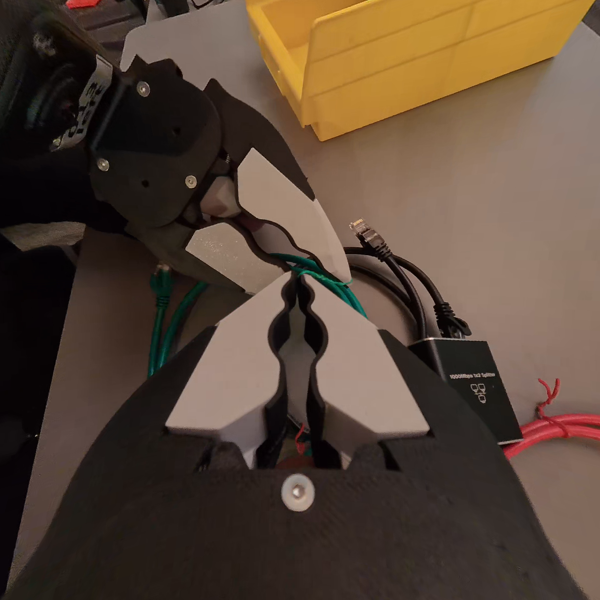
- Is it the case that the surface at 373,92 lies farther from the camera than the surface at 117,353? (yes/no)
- Yes.
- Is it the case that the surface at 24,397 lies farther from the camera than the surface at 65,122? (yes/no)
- Yes.
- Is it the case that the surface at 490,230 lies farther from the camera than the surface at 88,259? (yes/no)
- No.
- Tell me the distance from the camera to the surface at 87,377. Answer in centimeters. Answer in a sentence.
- The surface at 87,377 has a depth from the camera of 22.1 centimetres.
